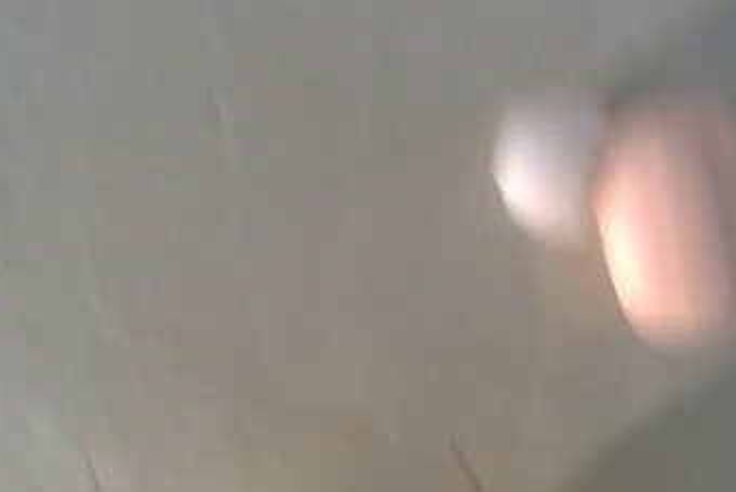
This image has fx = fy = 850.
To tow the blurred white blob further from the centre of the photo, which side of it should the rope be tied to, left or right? right
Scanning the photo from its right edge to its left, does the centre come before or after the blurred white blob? after
